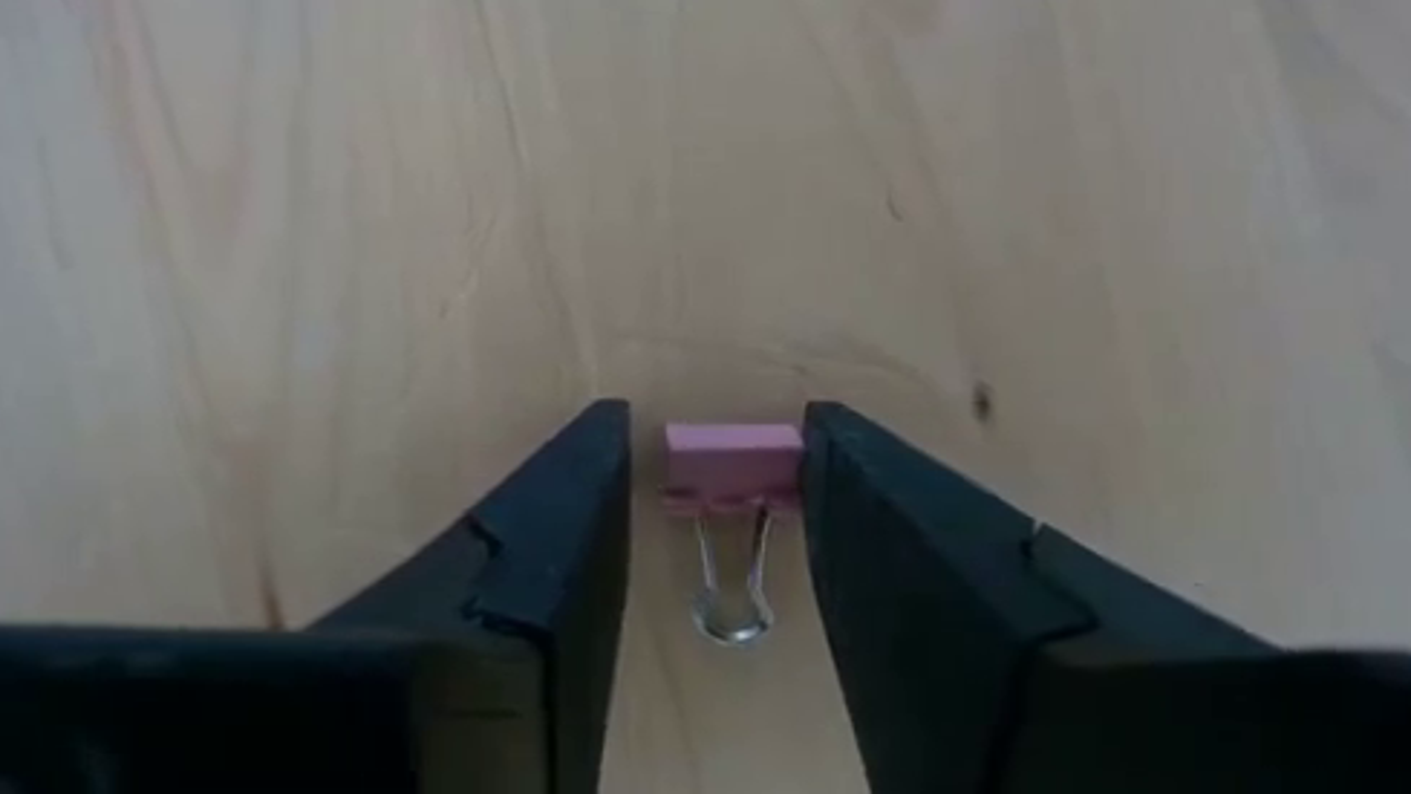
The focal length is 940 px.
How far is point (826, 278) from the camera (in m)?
0.104
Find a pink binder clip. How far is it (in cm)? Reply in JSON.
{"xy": [731, 463], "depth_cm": 10.2}
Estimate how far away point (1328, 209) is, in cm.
10.8
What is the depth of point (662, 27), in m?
0.105
